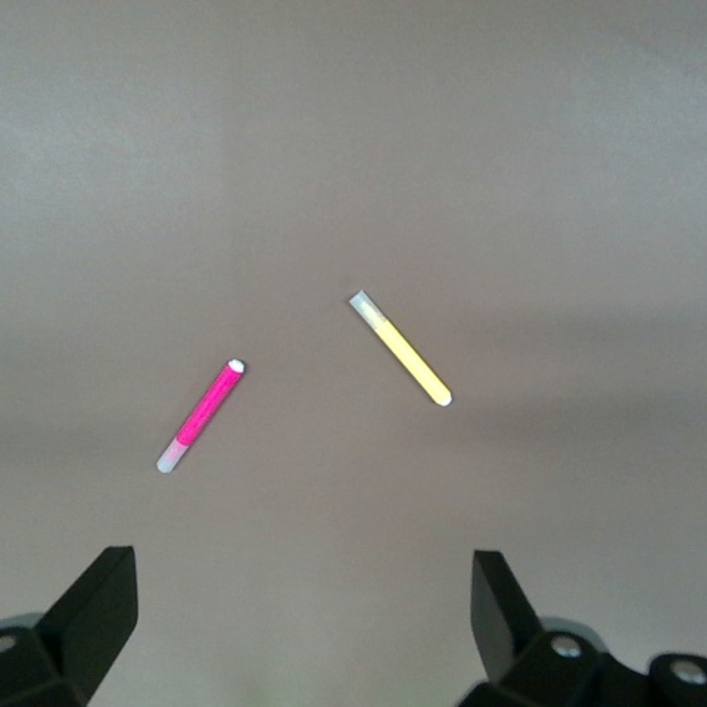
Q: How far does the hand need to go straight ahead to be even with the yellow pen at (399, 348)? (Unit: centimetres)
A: The yellow pen at (399, 348): 35.6 centimetres.
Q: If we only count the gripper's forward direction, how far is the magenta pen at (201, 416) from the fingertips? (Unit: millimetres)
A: Close to 372 millimetres.
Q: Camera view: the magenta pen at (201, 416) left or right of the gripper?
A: For the magenta pen at (201, 416), it's left.
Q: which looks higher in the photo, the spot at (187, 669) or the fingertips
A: The fingertips are higher in the photo.
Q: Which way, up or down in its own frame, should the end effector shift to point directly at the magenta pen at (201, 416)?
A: You'd move down.
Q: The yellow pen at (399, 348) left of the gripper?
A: No.
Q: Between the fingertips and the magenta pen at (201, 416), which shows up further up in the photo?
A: The magenta pen at (201, 416) is further up in the photo.
